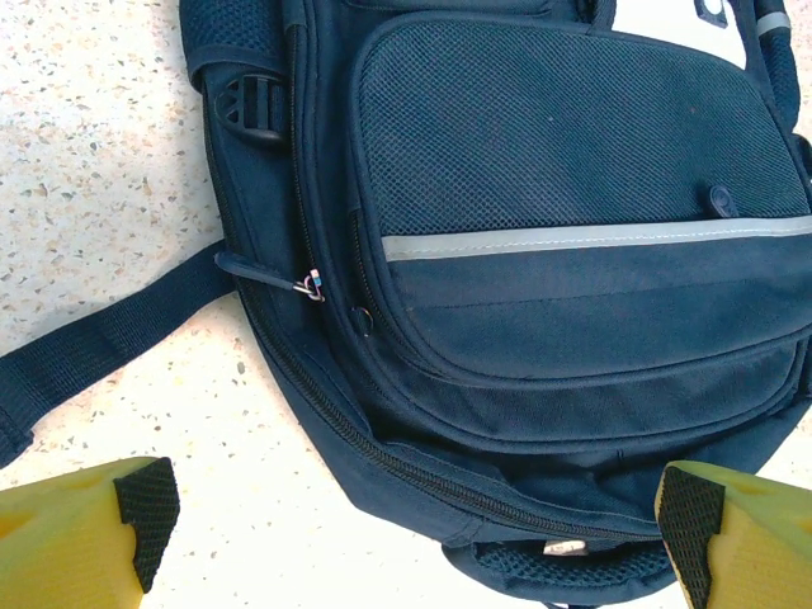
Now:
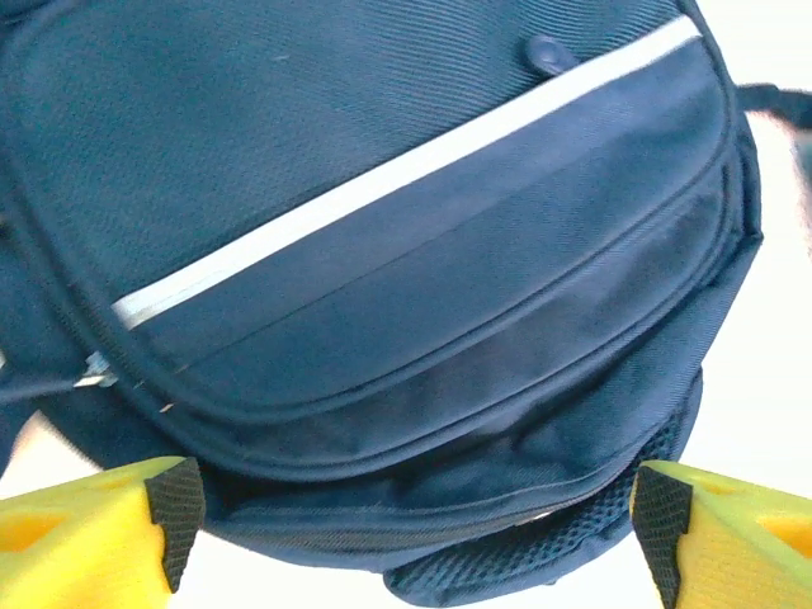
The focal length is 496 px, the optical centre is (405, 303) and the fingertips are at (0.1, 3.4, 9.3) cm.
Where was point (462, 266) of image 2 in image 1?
[622, 322]
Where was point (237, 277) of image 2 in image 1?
[473, 259]
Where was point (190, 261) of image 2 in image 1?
[444, 232]
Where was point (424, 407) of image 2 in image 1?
[556, 419]
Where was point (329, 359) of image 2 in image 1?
[512, 349]
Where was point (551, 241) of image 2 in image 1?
[683, 333]
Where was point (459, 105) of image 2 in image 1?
[653, 208]
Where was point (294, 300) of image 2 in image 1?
[505, 294]
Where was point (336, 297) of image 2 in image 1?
[533, 305]
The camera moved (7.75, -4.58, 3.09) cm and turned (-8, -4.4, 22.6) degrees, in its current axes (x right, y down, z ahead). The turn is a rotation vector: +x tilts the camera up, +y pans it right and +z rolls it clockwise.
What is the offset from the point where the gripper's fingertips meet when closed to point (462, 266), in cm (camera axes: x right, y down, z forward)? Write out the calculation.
Same point in image 1: (622, 322)
Lens distortion: small
Without the rotation = (622, 322) rotated by (8, 4.4, -22.6) degrees = (648, 156)
Parallax in x = 648 − 462 = 186 px
Pixels from centre = 648 − 405 = 243 px
Depth = (focal length × move right − pixels from centre × move ahead) / parallax = (496 × 7.75 − 243 × 3.09) / 186 = (3844 − 750.87) / 186 = 3093.13 / 186 = 16.6 cm
Right of the camera = (x − centre x) × depth / focal length = (462 − 405) × 16.6 / 496 = 1.9 cm
Down from the camera = (y − centre y) × depth / focal length = (266 − 303) × 16.6 / 496 = -1.2 cm
Offset = (right, down, depth) − fingertips = (1.9, -1.2, 16.6) − (0.1, 3.4, 9.3) = (1.8, -4.6, 7.3) cm
Between the fingers? no
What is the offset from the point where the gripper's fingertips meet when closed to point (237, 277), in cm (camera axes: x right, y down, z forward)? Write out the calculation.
Same point in image 1: (473, 259)
Lens distortion: small
Without the rotation = (473, 259) rotated by (8, 4.4, -22.6) degrees = (477, 157)
Parallax in x = 477 − 237 = 240 px
Pixels from centre = 477 − 405 = 72 px
Depth = (focal length × move right − pixels from centre × move ahead) / parallax = (496 × 7.75 − 72 × 3.09) / 240 = (3844 − 222.48) / 240 = 3621.52 / 240 = 15.1 cm
Right of the camera = (x − centre x) × depth / focal length = (237 − 405) × 15.1 / 496 = -5.1 cm
Down from the camera = (y − centre y) × depth / focal length = (277 − 303) × 15.1 / 496 = -0.8 cm
Offset = (right, down, depth) − fingertips = (-5.1, -0.8, 15.1) − (0.1, 3.4, 9.3) = (-5.2, -4.2, 5.8) cm
Between the fingers? no
